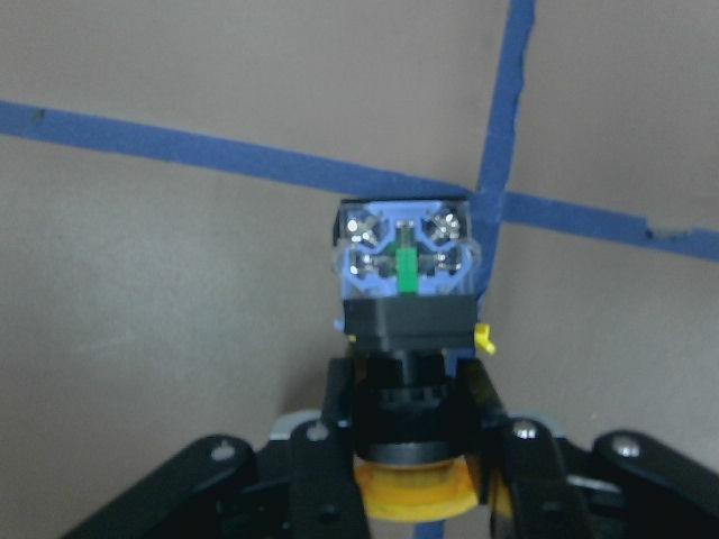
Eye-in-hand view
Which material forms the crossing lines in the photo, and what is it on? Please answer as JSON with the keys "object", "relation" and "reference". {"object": "blue tape", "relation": "on", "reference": "greyish flat surface"}
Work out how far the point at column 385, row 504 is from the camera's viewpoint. ~5.1 inches.
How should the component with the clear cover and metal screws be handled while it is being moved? Grip its black body firmly but gently.
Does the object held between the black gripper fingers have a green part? Yes, it does.
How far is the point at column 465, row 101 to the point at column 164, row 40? ~3.8 inches.
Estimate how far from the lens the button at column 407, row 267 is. ~5.3 inches.
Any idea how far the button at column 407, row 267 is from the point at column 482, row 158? ~2.2 inches.
